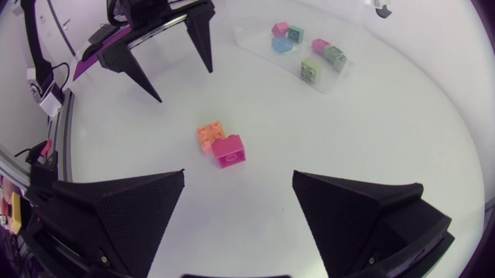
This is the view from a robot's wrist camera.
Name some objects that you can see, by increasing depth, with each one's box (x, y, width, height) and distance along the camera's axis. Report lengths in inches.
1. clear plastic container: [227, 0, 143, 93], 6.0 in
2. magenta toy brick: [212, 135, 34, 33], 7.2 in
3. teal toy brick: [323, 46, 20, 18], 8.0 in
4. teal toy brick: [333, 54, 14, 19], 8.1 in
5. magenta toy brick: [312, 39, 18, 15], 8.2 in
6. orange toy brick: [196, 121, 29, 33], 8.3 in
7. teal toy brick: [288, 25, 16, 18], 8.8 in
8. magenta toy brick: [271, 22, 18, 14], 9.3 in
9. teal toy brick: [301, 57, 21, 26], 9.8 in
10. blue toy brick: [271, 37, 22, 16], 10.3 in

